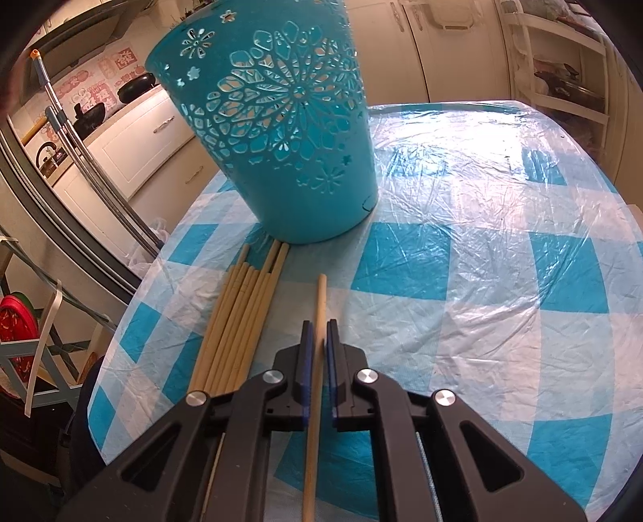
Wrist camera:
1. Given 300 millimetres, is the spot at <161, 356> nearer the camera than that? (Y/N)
Y.
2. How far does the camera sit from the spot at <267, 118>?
9.9 centimetres.
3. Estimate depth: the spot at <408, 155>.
20.3 centimetres.
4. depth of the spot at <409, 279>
13.2 centimetres.
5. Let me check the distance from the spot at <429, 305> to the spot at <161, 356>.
19.8 centimetres.
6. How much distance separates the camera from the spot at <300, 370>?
8.5 centimetres.
